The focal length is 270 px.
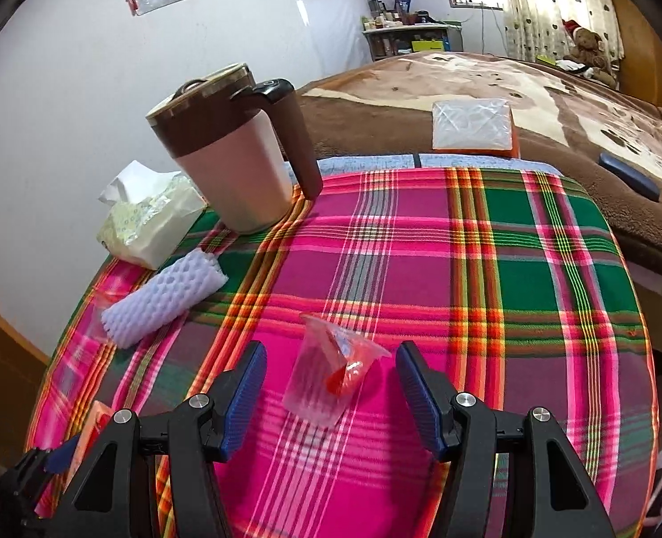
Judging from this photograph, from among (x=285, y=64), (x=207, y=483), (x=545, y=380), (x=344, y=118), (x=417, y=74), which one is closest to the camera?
(x=207, y=483)

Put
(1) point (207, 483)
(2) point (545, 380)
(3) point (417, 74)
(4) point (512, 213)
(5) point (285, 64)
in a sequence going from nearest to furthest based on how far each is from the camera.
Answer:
(1) point (207, 483)
(2) point (545, 380)
(4) point (512, 213)
(3) point (417, 74)
(5) point (285, 64)

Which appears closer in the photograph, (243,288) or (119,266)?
(243,288)

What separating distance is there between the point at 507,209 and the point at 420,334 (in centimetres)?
11.8

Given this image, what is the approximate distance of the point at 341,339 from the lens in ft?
0.340

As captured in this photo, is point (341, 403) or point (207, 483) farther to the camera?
point (341, 403)

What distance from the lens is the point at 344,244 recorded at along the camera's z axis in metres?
0.186

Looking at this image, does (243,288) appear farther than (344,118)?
No

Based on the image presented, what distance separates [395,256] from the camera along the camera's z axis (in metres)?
0.168

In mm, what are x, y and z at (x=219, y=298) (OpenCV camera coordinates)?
(-80, 21, 186)

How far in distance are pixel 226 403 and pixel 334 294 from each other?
0.321ft

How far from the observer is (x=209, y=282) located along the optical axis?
17.4cm

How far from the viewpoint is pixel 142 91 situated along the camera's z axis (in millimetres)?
742

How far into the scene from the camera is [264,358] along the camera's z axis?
0.115 meters

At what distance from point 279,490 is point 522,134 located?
0.545 m

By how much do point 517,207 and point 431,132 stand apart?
28.7 cm

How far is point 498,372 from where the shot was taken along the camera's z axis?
105 millimetres

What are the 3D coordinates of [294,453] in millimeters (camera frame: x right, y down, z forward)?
(-16, 84, 105)

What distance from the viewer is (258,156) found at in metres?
0.184

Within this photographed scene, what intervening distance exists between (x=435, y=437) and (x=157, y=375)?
0.573ft

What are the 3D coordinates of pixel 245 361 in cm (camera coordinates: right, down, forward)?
(-3.3, 3.6, 9.9)

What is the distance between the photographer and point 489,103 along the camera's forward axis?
213 mm

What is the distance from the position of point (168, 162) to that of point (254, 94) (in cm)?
113.3
